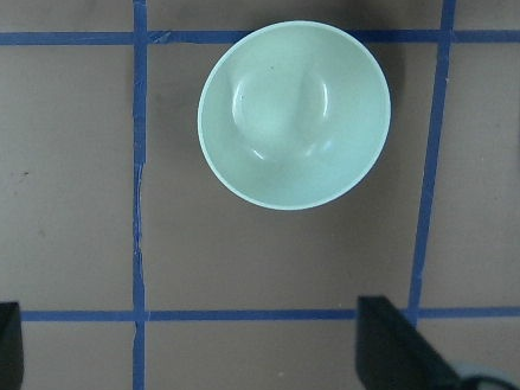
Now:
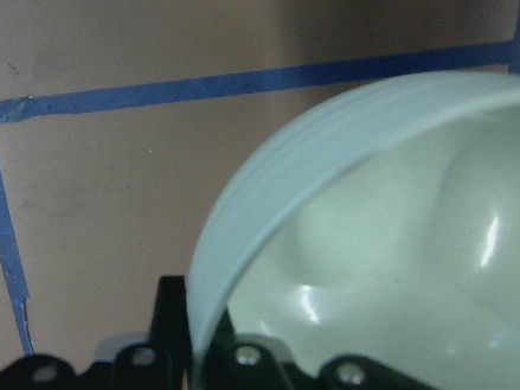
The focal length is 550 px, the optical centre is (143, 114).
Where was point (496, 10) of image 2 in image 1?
[429, 11]
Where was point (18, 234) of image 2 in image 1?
[148, 116]
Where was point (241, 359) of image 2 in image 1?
on the gripper
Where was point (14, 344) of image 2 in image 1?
[129, 197]
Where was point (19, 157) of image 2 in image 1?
[159, 66]
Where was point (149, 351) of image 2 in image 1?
on the gripper
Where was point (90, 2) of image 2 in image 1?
out of view
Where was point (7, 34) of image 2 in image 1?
out of view
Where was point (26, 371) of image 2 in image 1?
on the gripper
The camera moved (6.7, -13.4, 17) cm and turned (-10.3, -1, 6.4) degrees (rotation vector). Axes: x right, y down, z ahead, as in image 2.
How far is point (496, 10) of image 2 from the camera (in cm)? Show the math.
Match in image 1: (429, 11)
Lens distortion: small
Corrected for the turn = (429, 11) rotated by (10.3, 1, -6.4) degrees = (438, -132)
Disparity in y = -132 - 10 = -142 px
Pixels from centre = -132 - 114 = -246 px
Depth = (focal length × move down - pixels from centre × move ahead) / disparity = (550 × (-13.4) - (-246) × 17) / (-142) = (-7370 - (-4182)) / (-142) = -3188 / (-142) = 22.5 cm
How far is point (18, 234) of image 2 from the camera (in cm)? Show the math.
Match in image 1: (148, 116)
Lens distortion: small
Corrected for the turn = (148, 116) rotated by (10.3, 1, -6.4) degrees = (152, 15)
Disparity in y = 15 - 234 = -219 px
Pixels from centre = 15 - 114 = -99 px
Depth = (focal length × move down - pixels from centre × move ahead) / disparity = (550 × (-13.4) - (-99) × 17) / (-219) = (-7370 - (-1683)) / (-219) = -5687 / (-219) = 26.0 cm
